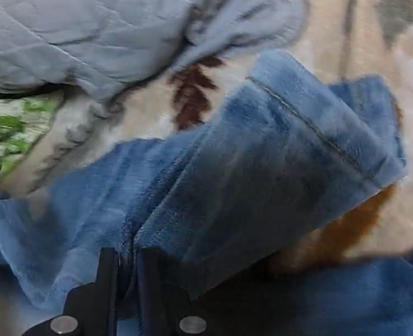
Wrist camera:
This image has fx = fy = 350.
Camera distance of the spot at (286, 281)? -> about 0.165 m
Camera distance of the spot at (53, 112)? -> about 0.376 m
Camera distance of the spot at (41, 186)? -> about 0.335 m
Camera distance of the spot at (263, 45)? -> about 0.247 m
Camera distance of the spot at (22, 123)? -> about 0.376 m
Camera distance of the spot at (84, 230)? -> about 0.135 m
